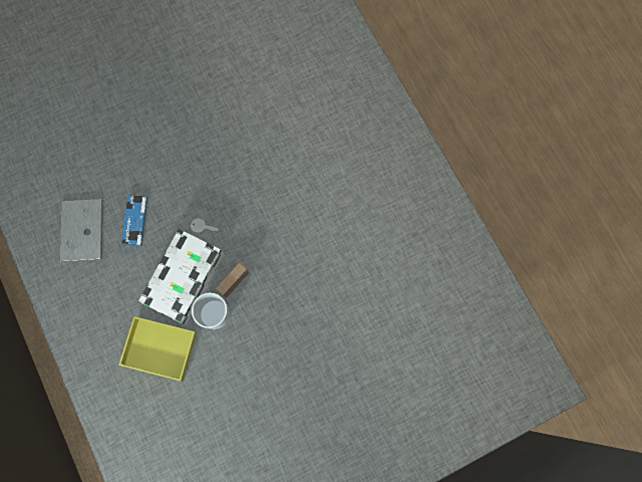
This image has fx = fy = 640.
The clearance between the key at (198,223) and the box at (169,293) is 13 mm.
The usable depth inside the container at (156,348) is 24 mm.
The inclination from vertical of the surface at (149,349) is 90 degrees.
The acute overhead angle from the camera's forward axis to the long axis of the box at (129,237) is 3 degrees.
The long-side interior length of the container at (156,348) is 105 mm.
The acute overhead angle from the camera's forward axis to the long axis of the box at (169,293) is 26 degrees.
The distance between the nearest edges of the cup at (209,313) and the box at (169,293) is 8 mm.
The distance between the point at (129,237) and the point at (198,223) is 124 mm.
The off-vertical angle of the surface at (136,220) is 89 degrees.
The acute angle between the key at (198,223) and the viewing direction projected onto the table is 85 degrees.
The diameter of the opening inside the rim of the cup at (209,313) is 55 mm.
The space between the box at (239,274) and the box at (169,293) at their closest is 24 mm.
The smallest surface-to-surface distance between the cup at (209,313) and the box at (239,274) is 6 mm.
